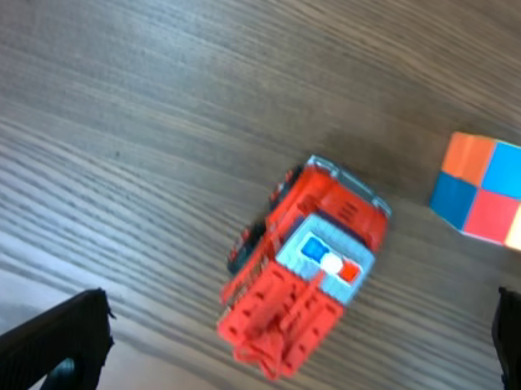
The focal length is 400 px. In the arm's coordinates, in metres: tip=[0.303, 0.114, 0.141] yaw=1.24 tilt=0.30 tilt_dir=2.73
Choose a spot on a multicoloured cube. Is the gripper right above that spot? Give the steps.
Multicoloured cube: at (505, 187)
Going straight down, the gripper lands at: (296, 201)
Offset right in the image ≈ 0.104 m
Offset up in the image ≈ 0.009 m
Image right, in the arm's axes = (cos(yaw), sin(yaw)) = (cos(1.24), sin(1.24)) = (0.325, 0.946)
Image up, in the arm's axes = (-sin(yaw), cos(yaw)) = (-0.946, 0.325)
Move = offset right · image right + offset up · image up = 0.104 · (0.325, 0.946) + 0.009 · (-0.946, 0.325) = (0.025, 0.101) m
Target = tip + move = (0.303, 0.114) + (0.025, 0.101) = (0.328, 0.215) m
Length of the move = √(0.025² + 0.101²) = 0.104 m
Lined up (within 0.02 m)? 0.104 ≥ 0.02, so no
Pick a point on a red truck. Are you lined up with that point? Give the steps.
Red truck: at (301, 258)
Going straight down, the gripper lands at: (296, 201)
Offset right in the image ≈ 0.002 m
Offset up in the image ≈ -0.019 m
Image right, in the arm's axes = (cos(yaw), sin(yaw)) = (cos(1.24), sin(1.24)) = (0.325, 0.946)
Image up, in the arm's axes = (-sin(yaw), cos(yaw)) = (-0.946, 0.325)
Move = offset right · image right + offset up · image up = 0.002 · (0.325, 0.946) + (-0.019) · (-0.946, 0.325) = (0.019, -0.004) m
Target = tip + move = (0.303, 0.114) + (0.019, -0.004) = (0.322, 0.110) m
Length of the move = √(0.019² + (-0.004)²) = 0.019 m
Lined up (within 0.02 m)? 0.019 < 0.02, so yes
